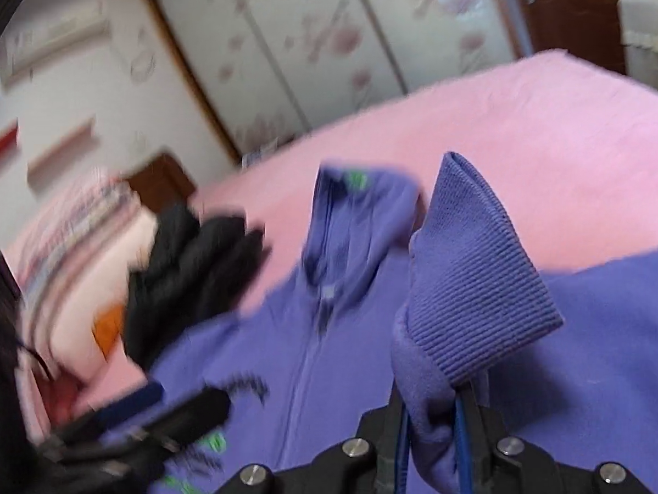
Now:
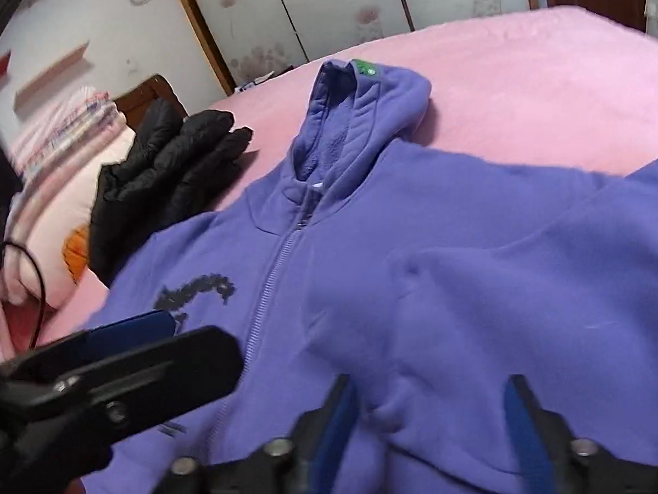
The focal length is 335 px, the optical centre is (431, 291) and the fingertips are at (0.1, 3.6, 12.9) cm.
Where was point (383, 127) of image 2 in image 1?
[380, 238]
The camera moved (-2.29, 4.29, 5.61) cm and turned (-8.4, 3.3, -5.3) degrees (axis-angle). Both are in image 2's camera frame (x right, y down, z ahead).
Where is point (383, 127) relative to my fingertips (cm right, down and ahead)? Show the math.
Match in image 1: (380, 238)
Lens distortion: too large to triangulate
Estimated depth ≈ 29.2 cm
Right of the camera ≈ -4.5 cm
Down from the camera ≈ -15.7 cm
Offset = (right, down, depth) - fingertips = (-4.5, -15.7, 29.2) - (0.1, 3.6, 12.9) = (-4.6, -19.3, 16.3) cm
If I closed now, would that point be between the fingertips? no
